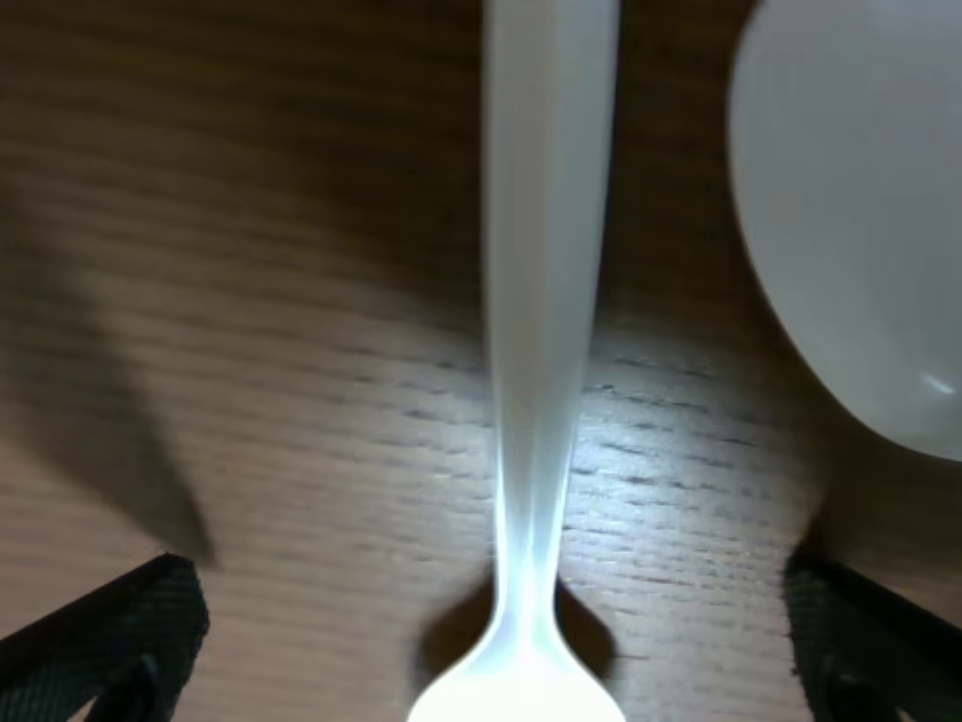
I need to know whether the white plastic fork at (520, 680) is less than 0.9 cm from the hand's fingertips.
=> no
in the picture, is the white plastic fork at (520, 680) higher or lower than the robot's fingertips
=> lower
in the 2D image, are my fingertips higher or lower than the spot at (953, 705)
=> higher
